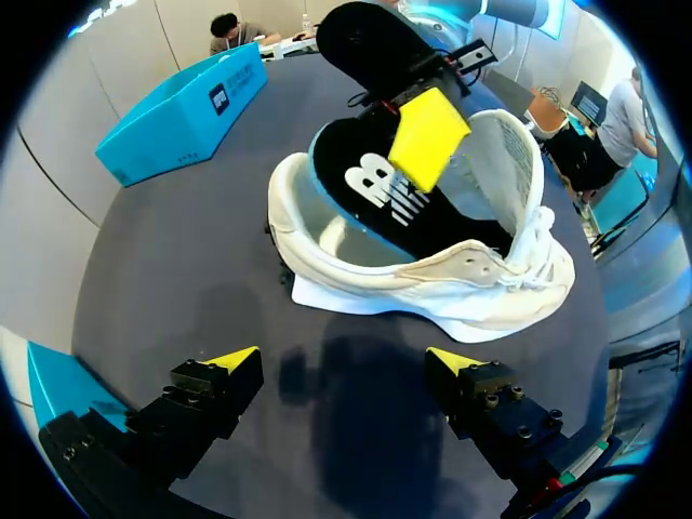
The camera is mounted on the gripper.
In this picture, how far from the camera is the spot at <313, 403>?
approx. 16.8 cm
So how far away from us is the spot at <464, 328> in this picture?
approx. 16.4 cm
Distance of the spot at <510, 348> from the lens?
approx. 17.2 cm
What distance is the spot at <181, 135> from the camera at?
approx. 25.4 cm
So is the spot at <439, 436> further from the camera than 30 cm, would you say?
nope
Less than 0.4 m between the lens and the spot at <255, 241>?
yep
